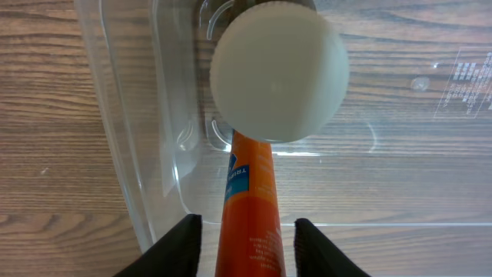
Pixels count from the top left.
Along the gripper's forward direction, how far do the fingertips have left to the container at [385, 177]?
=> approx. 10.1 cm
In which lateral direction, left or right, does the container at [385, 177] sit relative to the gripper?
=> right
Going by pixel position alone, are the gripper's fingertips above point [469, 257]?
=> yes
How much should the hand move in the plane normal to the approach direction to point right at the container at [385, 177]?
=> right 11.6 cm and down 4.7 cm
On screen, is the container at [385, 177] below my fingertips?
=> no
